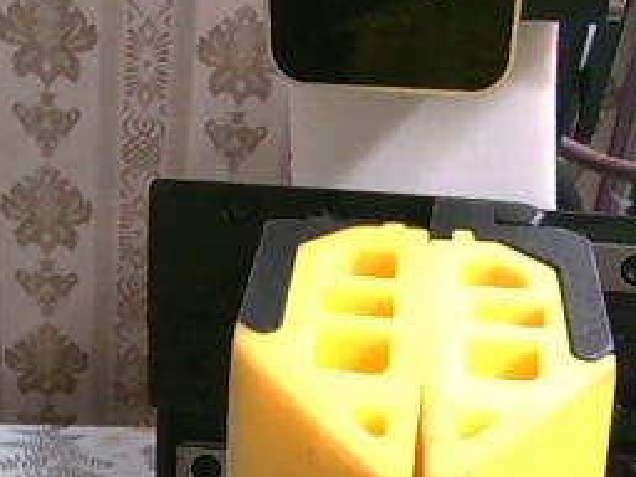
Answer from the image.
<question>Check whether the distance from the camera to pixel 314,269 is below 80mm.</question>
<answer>no</answer>
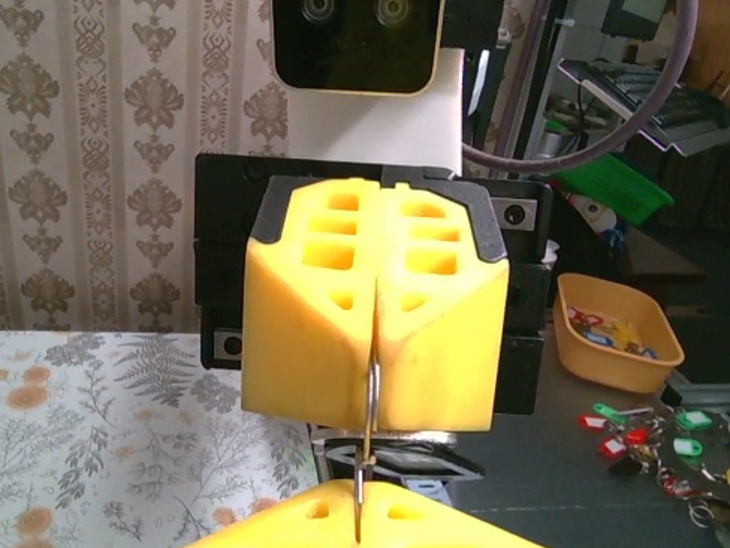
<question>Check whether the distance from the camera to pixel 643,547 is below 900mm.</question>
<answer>yes</answer>
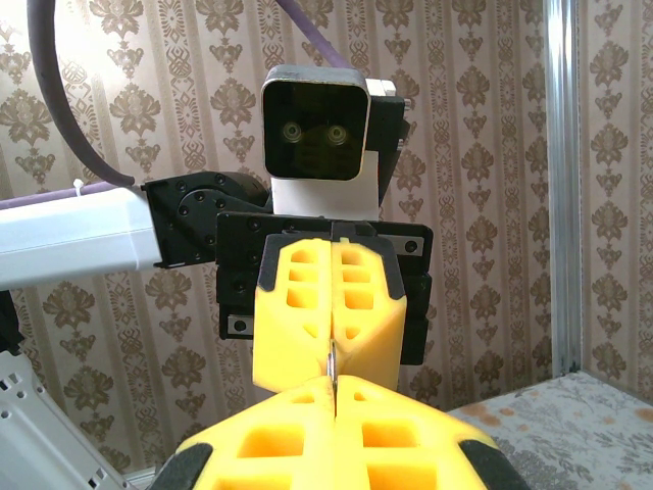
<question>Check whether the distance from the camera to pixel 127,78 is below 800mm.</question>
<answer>yes</answer>
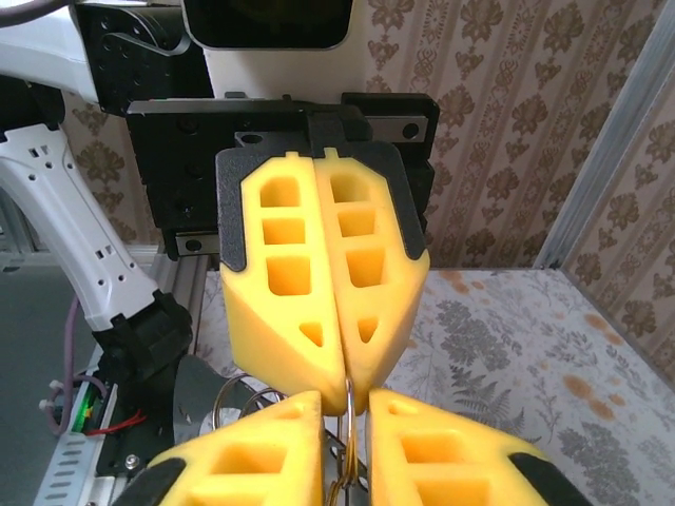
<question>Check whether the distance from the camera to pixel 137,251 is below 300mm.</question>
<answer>no</answer>
